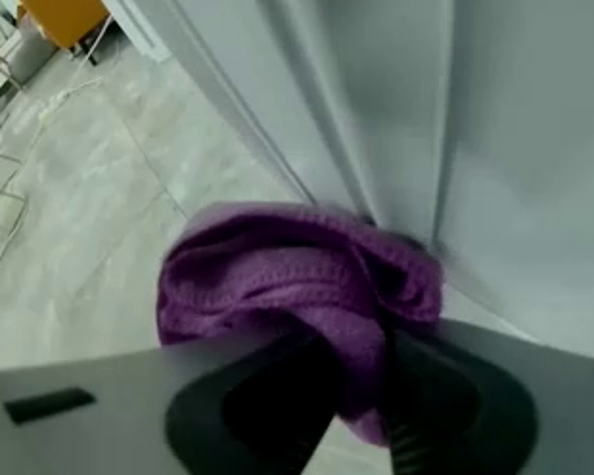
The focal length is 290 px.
Operator: What is the distance between the camera and point (x=280, y=349)? Roughly is fine.
Robot: Somewhere near 3 in.
Operator: Is point (x=114, y=330) out past 50 in from the camera? Answer yes or no.
Robot: No
Operator: Estimate the camera's range to point (x=221, y=125). Roughly is fine.
Robot: Estimated at 24 in.
Operator: Estimate how far from the lens point (x=204, y=110) is. Roughly is fine.
Robot: The camera is 25 in from point (x=204, y=110).
Operator: distance from camera to point (x=366, y=339)? Roughly is fine.
Robot: The depth is 4 in.
Operator: Measure the straight-line distance from point (x=114, y=330) to point (x=250, y=175). Roughly is fine.
Robot: Close to 16 in.
Operator: If you stretched a string from point (x=366, y=339) straight to point (x=204, y=110), how long would it be? Roughly is fine.
Robot: The distance is about 27 in.
Operator: how far is point (x=156, y=271) from point (x=280, y=349) in real life
Roughly is fine.
Robot: Straight line: 20 in.
